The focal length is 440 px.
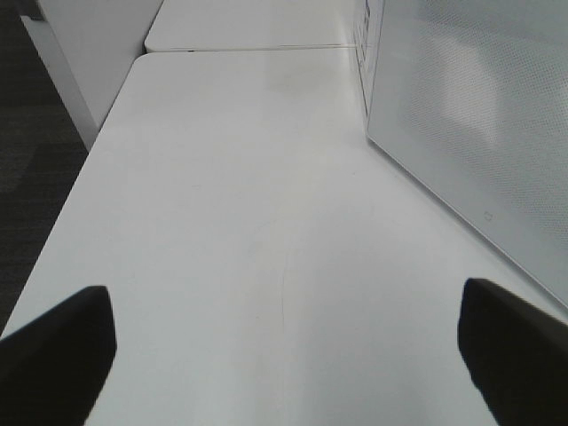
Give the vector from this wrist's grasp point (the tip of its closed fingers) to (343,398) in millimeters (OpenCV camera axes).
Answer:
(48, 127, 221)

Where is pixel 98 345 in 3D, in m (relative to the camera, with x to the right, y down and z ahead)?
(-0.046, 0.038, 0.110)

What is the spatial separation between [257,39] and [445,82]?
428mm

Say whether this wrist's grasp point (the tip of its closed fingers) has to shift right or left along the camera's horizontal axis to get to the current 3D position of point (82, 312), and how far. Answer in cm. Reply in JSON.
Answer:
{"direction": "left", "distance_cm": 4.6}

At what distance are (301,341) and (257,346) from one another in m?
0.037

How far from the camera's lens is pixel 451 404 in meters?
0.335

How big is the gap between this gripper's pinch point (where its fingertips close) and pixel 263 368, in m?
0.266

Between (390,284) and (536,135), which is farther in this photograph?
(390,284)

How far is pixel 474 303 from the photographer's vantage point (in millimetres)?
112

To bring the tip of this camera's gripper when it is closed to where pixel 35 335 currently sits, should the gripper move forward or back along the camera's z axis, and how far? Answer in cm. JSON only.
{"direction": "back", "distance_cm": 3.1}

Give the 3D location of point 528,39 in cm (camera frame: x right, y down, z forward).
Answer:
(17.0, -10.7, 30.6)

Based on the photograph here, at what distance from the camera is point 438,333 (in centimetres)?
37.4

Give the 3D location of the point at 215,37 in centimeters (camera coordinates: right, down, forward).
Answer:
(-11.5, -26.8, 75.5)

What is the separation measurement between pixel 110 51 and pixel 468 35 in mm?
489

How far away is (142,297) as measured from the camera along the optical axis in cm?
41.4

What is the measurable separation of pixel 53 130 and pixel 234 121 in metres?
1.486

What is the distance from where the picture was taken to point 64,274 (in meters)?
0.437

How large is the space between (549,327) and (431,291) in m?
0.327

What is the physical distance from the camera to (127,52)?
0.692m

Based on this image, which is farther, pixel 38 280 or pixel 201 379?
pixel 38 280

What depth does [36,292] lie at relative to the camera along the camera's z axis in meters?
0.425

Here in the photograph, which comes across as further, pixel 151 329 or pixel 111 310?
pixel 151 329

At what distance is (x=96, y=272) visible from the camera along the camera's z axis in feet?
1.437

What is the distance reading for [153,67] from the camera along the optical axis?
0.702 metres

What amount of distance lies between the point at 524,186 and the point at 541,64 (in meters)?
0.102

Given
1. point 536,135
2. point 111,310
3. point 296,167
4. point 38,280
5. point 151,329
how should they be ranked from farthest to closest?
point 296,167
point 38,280
point 151,329
point 536,135
point 111,310

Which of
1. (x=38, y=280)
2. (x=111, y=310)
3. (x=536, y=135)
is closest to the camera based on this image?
(x=111, y=310)
